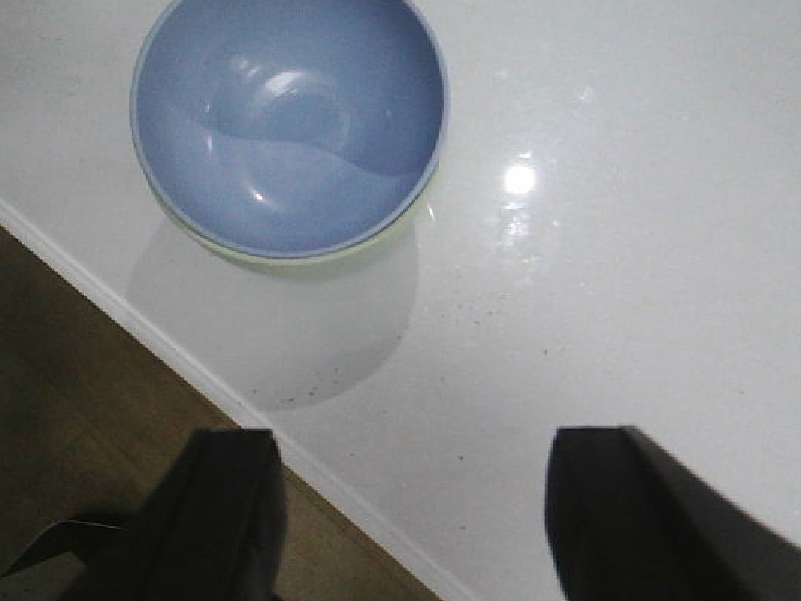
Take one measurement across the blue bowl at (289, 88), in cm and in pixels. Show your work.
Physical size ≈ 13.5 cm
Edges: (135, 144), (442, 68)
Size in the image = √((442 − 135)² + (144 − 68)²) = 316 px
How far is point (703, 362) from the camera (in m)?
0.345
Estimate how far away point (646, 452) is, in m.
0.099
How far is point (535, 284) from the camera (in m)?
0.361
